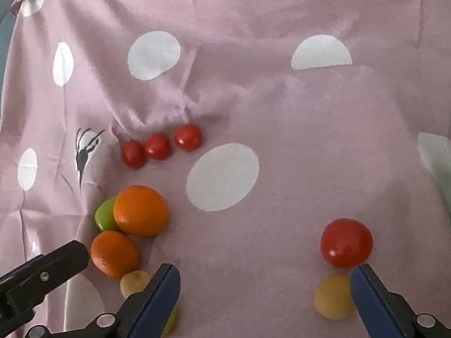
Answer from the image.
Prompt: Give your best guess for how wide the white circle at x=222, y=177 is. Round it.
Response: 7 centimeters.

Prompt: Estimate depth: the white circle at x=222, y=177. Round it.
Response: 23 centimeters.

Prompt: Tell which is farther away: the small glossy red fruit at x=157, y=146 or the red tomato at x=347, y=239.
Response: The small glossy red fruit.

